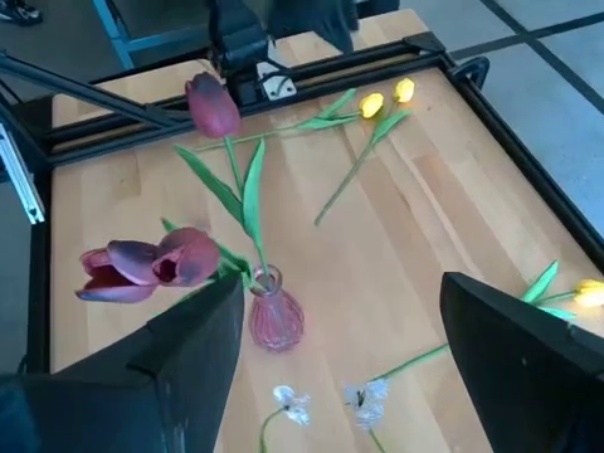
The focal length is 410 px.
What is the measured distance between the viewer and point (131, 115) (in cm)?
65.7

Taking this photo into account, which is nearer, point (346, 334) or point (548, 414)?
point (548, 414)

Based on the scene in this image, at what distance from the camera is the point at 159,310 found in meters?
0.550

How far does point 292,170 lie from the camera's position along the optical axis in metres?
0.660

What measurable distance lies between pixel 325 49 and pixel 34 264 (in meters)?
0.636

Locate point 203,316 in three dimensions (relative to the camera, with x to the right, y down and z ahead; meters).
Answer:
(-0.018, 0.017, 0.077)

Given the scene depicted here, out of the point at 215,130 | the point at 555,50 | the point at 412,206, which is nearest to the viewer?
the point at 215,130

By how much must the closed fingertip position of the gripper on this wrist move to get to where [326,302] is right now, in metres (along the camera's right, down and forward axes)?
(0.022, 0.082, 0.431)

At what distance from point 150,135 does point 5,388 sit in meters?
0.730

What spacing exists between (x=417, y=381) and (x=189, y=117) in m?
0.543

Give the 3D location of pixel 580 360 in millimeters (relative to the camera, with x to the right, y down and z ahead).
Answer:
(42, 20, 61)

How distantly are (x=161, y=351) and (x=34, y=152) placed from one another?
28.72 inches

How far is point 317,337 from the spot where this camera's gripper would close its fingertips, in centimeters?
42.5

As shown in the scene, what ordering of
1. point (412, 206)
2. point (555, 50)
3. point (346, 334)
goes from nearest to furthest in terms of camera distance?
point (346, 334) → point (412, 206) → point (555, 50)

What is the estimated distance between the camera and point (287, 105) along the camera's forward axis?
29.02 inches

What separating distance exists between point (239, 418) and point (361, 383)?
0.148 m

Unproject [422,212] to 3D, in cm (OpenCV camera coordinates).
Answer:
(17.8, -2.2, 60.5)

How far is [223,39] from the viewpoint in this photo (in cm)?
60.6

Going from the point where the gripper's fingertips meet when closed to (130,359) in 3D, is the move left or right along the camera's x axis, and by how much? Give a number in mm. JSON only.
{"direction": "left", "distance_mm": 37}

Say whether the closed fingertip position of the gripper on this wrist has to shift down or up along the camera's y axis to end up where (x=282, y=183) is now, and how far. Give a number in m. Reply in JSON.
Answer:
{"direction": "up", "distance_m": 0.087}

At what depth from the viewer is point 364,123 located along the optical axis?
703 millimetres

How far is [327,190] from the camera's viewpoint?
63.5cm

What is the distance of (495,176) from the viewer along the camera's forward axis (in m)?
0.628

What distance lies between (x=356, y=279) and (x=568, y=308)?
269 millimetres

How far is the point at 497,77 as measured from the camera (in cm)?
201.0

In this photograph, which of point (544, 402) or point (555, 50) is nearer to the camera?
point (544, 402)

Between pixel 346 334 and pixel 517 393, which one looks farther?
pixel 346 334
